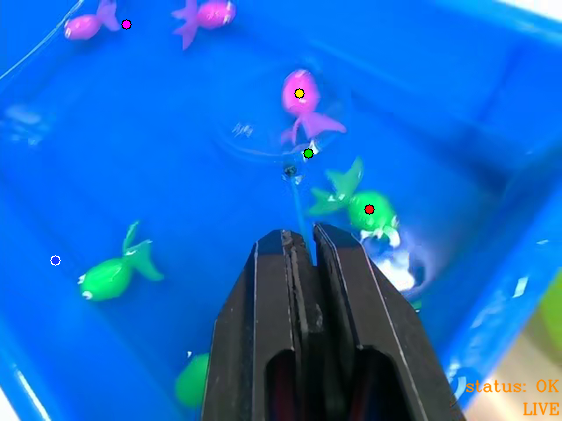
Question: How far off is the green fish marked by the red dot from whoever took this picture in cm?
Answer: about 14.5cm

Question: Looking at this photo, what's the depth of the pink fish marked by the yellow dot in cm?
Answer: about 16.9cm

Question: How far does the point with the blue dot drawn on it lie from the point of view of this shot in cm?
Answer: about 16.7cm

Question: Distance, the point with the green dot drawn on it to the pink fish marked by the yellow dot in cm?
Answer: about 3.1cm

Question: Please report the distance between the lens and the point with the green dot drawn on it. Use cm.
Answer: about 16.6cm

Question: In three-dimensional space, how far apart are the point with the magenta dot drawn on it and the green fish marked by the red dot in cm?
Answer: about 19.5cm

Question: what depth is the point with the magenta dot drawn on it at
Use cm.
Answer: about 21.8cm

